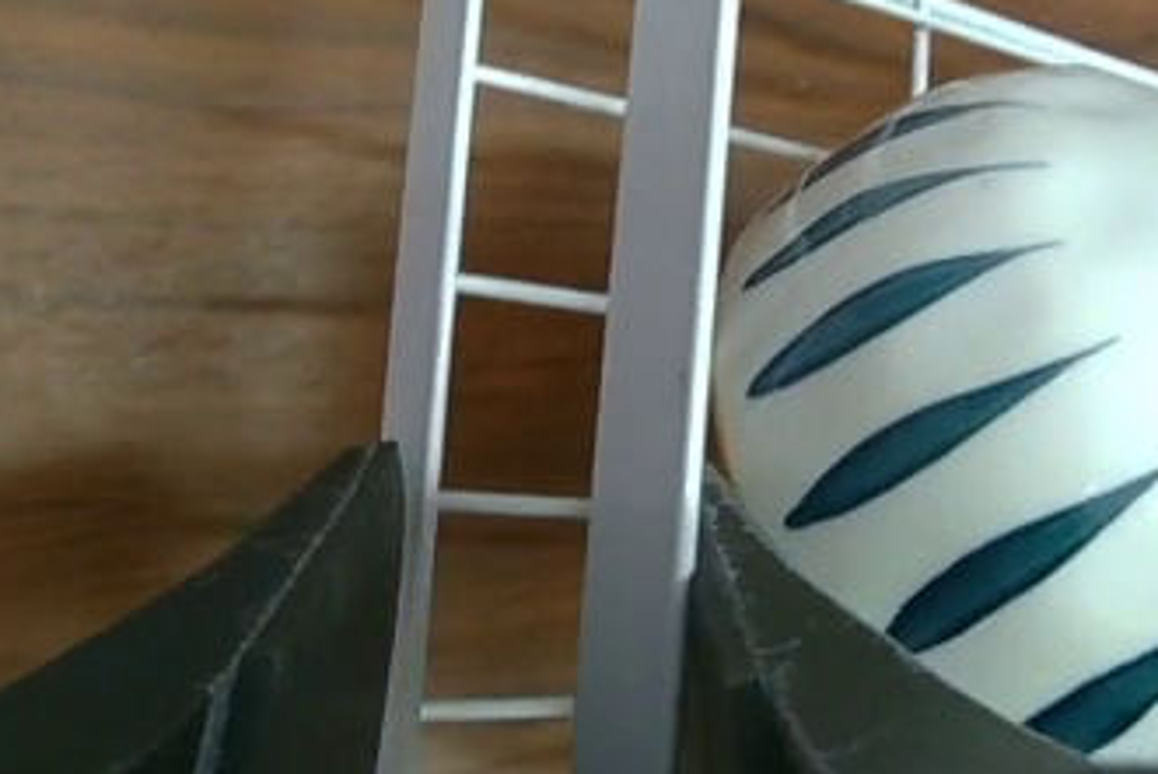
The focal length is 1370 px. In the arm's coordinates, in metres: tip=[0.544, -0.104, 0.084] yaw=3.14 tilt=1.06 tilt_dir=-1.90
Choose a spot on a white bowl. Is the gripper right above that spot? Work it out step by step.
White bowl: pixel (1110, 401)
Going straight down, the gripper lands at: (319, 467)
Error right in the image ≈ 0.036 m
Error up in the image ≈ 0.009 m
Image right, in the arm's axes = (cos(yaw), sin(yaw)) = (cos(3.14), sin(3.14)) = (-1.000, 0.002)
Image up, in the arm's axes = (-sin(yaw), cos(yaw)) = (-0.002, -1.000)
Move = error right × image right + error up × image up = 0.036 × (-1.000, 0.002) + 0.009 × (-0.002, -1.000) = (-0.036, -0.009) m
New position = tip + move = (0.544, -0.104) + (-0.036, -0.009) = (0.508, -0.113) m
Distance to move = √((-0.036)² + (-0.009)²) = 0.037 m
Lined up (within 0.02 m)? 0.037 ≥ 0.02, so no
